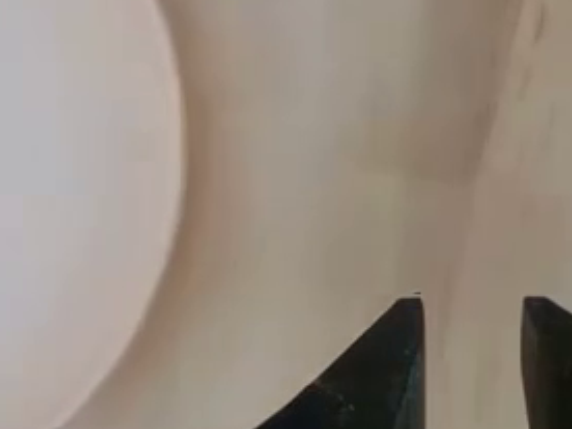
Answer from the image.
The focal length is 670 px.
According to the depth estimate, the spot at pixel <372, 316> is 17.7 centimetres from the camera.
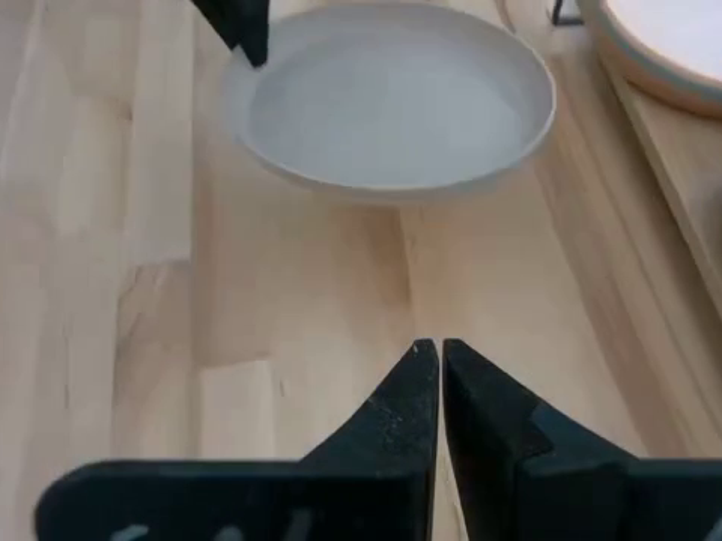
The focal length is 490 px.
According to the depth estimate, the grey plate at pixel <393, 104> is 28.9 centimetres from the camera.
